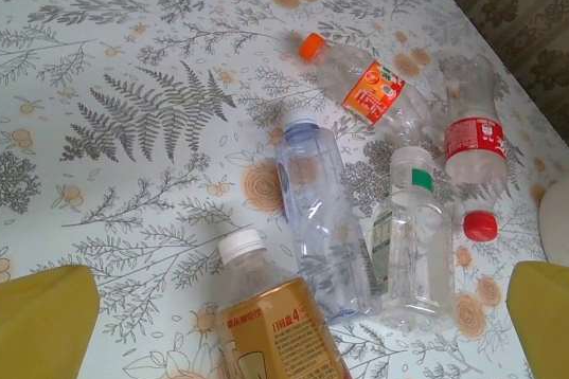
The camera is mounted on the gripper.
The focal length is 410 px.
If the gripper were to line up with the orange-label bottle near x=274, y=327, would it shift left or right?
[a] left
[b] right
a
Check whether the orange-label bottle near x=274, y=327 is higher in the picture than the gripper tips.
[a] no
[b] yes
a
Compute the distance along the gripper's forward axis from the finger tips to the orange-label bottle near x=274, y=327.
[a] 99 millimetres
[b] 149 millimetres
a
